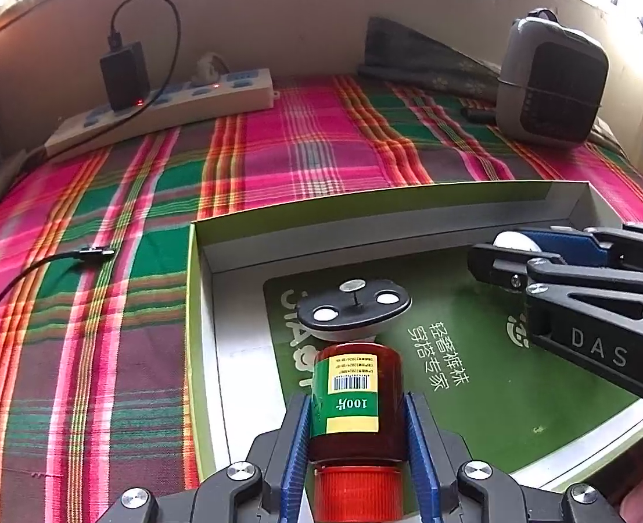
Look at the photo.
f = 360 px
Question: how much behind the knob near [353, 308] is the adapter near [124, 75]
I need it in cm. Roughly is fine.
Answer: 15 centimetres

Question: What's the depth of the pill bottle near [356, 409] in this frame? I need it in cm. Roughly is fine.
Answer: 9 centimetres

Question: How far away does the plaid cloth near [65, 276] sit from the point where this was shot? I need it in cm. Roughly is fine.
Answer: 18 centimetres

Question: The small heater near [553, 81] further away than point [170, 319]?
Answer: yes

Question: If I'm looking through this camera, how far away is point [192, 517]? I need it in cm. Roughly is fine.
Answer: 6 centimetres

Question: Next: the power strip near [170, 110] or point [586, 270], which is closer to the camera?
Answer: point [586, 270]

